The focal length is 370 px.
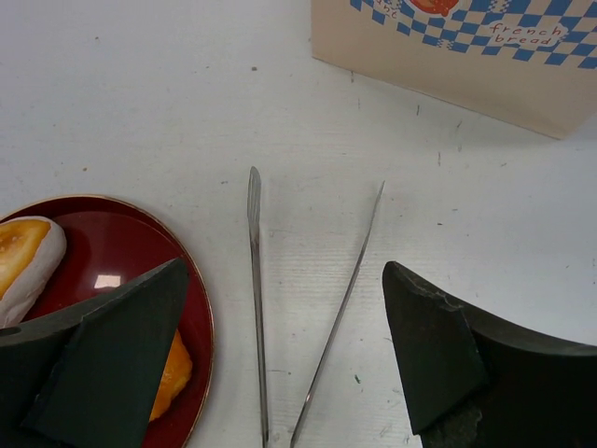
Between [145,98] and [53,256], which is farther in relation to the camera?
[145,98]

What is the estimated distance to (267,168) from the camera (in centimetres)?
38.9

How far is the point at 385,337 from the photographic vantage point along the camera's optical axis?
1.109 ft

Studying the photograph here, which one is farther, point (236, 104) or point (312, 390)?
point (236, 104)

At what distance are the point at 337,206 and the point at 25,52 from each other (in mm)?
438

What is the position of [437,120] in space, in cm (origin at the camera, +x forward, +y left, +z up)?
(38.6, -14.8, 11.5)

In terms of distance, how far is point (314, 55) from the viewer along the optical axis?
41.1 centimetres

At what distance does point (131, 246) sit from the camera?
0.376 meters

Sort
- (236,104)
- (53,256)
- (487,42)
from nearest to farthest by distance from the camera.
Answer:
(487,42) < (53,256) < (236,104)

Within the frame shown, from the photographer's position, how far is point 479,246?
350mm

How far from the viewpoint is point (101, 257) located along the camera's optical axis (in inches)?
14.83

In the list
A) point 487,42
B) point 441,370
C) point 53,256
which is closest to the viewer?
point 441,370

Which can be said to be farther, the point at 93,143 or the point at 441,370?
the point at 93,143

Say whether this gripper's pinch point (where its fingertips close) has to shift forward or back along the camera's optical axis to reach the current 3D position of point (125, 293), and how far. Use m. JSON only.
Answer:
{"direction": "back", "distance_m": 0.044}

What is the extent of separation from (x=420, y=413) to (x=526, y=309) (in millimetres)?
286

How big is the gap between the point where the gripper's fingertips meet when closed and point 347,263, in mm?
216

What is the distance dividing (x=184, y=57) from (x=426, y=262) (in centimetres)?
36.0

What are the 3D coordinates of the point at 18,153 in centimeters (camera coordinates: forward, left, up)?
(41.8, 32.5, 8.8)

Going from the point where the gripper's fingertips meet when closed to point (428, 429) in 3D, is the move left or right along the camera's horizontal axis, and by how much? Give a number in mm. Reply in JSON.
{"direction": "right", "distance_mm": 42}

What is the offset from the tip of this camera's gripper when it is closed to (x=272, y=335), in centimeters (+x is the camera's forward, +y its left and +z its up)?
(19.8, 1.8, -8.4)

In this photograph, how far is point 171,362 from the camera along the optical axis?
0.312 m

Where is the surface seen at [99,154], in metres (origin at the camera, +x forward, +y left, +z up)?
(0.409, 0.225, 0.085)

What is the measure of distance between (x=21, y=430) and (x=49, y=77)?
1.649 feet

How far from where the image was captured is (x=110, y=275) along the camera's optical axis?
37.1 cm

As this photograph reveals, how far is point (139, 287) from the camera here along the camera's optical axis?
111mm

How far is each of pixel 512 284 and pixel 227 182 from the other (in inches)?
11.74

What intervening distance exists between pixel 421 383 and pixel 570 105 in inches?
13.37
